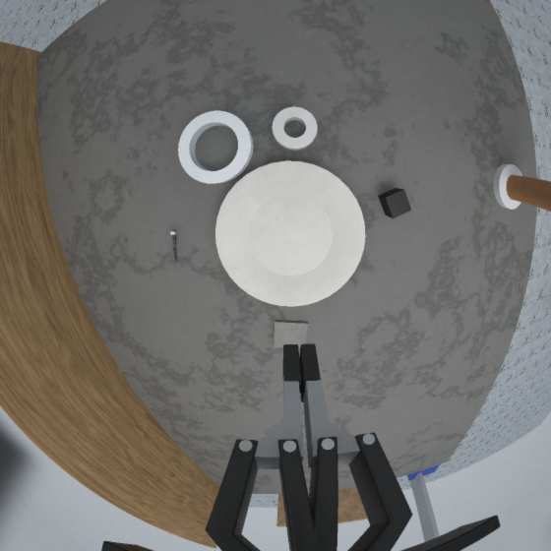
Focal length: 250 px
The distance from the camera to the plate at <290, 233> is 38.4 cm.
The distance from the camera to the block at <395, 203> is 32.5 cm.
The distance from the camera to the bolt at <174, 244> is 39.5 cm.
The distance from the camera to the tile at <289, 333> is 45.1 cm.
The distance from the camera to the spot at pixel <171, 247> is 40.7 cm.
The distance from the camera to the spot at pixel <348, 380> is 50.5 cm.
